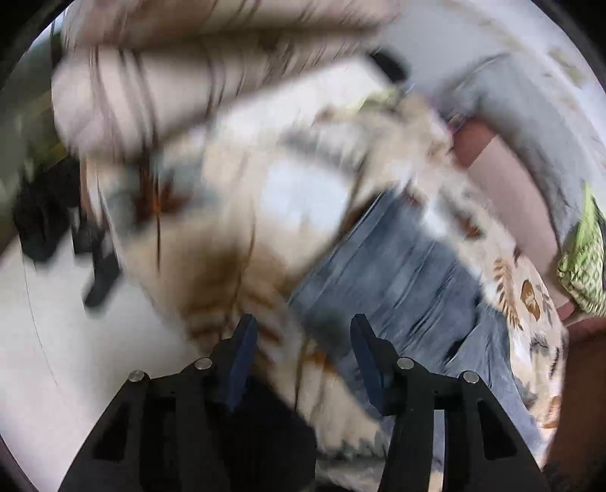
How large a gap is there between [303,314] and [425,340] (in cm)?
9.9

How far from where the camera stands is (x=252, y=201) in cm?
19.5

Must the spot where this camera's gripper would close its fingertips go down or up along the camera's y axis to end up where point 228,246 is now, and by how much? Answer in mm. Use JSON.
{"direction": "up", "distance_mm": 45}

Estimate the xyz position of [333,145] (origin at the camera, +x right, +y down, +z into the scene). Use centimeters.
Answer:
(4.3, -15.3, 28.3)

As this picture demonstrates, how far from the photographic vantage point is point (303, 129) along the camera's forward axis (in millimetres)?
279

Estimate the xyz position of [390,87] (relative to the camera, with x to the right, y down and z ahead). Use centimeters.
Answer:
(19.2, -37.3, 37.5)

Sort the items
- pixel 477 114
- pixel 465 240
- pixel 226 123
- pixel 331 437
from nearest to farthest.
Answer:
pixel 331 437 < pixel 226 123 < pixel 465 240 < pixel 477 114

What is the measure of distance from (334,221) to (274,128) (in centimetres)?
14.5

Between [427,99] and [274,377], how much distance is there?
0.750 m

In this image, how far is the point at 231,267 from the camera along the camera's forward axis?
6.58 inches

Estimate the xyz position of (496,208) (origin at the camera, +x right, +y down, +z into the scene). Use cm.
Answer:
(55.5, -14.8, 47.8)

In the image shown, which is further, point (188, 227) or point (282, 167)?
point (282, 167)

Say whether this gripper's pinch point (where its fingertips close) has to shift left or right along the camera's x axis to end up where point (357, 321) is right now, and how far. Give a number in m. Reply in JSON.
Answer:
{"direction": "right", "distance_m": 0.026}

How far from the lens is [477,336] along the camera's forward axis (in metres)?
0.181

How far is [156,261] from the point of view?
0.523 ft

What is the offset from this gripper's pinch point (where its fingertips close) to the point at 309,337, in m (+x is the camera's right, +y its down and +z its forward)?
(0.005, 0.021, 0.030)

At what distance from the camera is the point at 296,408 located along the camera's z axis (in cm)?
14.2

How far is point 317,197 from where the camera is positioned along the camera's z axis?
224mm

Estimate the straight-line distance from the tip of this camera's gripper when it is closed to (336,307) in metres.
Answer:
0.040

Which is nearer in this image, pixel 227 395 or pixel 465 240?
pixel 227 395

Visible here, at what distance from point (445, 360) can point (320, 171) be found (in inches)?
8.95

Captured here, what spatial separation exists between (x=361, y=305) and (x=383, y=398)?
0.101 metres

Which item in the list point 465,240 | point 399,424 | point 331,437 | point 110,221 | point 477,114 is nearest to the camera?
point 399,424

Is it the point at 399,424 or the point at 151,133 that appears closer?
the point at 399,424

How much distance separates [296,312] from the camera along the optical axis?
0.538 ft

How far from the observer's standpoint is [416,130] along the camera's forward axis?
0.438 meters

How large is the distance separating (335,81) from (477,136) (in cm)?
45.3
